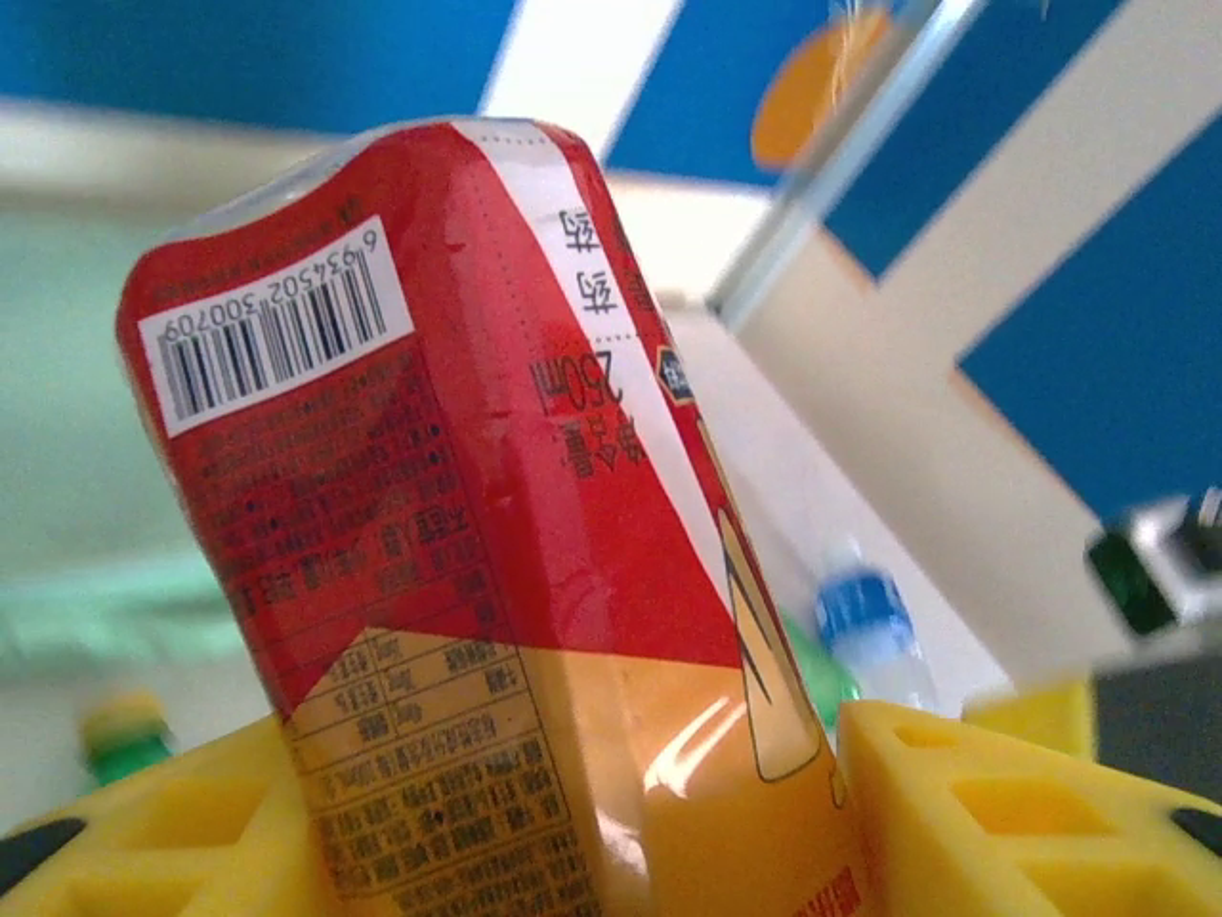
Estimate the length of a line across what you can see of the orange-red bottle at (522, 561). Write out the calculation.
Physical size: about 4.6 cm
Edges: (255, 662), (727, 485)
Size in pixels = sqrt((727 - 255)^2 + (662 - 485)^2) = 504 px
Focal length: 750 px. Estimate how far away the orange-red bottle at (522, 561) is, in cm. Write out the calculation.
Distance from the camera = focal length * physical size / size in pixels = 750 * 4.6 / 504 = 6.8 cm
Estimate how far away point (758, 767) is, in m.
0.067
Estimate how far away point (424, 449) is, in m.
0.064
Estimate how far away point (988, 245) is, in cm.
68.1
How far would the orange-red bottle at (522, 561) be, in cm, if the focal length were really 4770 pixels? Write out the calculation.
Distance from the camera = focal length * physical size / size in pixels = 4770 * 4.6 / 504 = 43.5 cm
